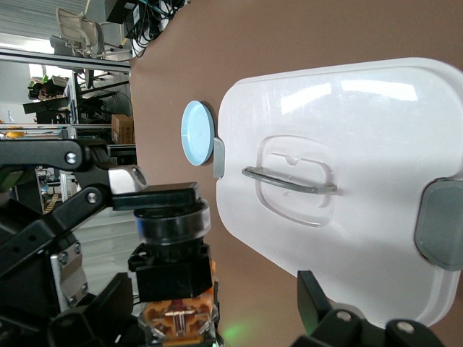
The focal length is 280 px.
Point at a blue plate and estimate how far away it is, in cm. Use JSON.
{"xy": [198, 131], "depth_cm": 81.9}
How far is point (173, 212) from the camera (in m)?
0.110
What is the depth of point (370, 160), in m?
0.241
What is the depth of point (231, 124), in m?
0.411
